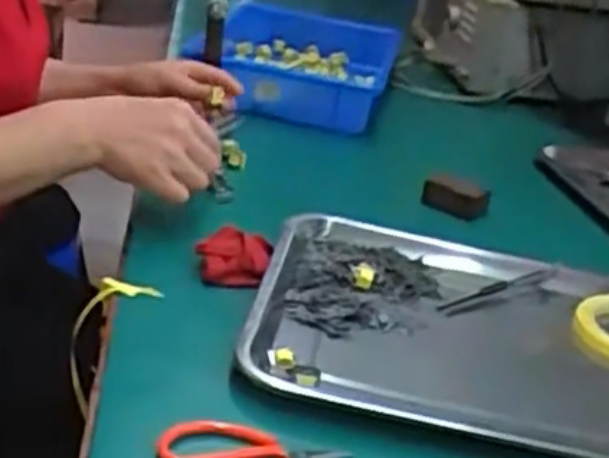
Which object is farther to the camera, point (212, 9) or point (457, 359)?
point (212, 9)

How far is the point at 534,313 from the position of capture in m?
0.778

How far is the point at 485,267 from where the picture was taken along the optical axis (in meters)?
0.833

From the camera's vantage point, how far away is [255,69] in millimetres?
1125

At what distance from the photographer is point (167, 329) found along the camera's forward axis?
683 millimetres

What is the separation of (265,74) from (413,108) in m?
0.270

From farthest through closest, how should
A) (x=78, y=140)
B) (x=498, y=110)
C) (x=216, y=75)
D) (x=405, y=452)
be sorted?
(x=498, y=110) → (x=216, y=75) → (x=78, y=140) → (x=405, y=452)

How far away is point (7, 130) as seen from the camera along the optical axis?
733 mm

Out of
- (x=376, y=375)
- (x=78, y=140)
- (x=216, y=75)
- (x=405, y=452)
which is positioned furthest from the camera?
(x=216, y=75)

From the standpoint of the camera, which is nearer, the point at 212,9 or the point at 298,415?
the point at 298,415

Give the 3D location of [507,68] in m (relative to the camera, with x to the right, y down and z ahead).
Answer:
(0.268, -0.212, 1.299)

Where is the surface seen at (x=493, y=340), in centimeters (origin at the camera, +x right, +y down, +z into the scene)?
(14.3, 8.6, 73.5)

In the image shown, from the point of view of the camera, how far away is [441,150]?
1330 mm

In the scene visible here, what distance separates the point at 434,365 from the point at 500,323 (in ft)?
0.287

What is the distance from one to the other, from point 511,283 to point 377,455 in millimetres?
272

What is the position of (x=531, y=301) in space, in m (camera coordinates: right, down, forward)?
(0.186, 0.060, 0.793)

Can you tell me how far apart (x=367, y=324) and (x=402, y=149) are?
0.636m

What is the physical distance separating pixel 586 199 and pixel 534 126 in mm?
268

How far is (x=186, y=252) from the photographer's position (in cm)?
75.7

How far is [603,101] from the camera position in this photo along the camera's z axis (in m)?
1.265

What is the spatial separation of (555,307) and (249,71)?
489mm

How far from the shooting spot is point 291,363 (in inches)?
24.63
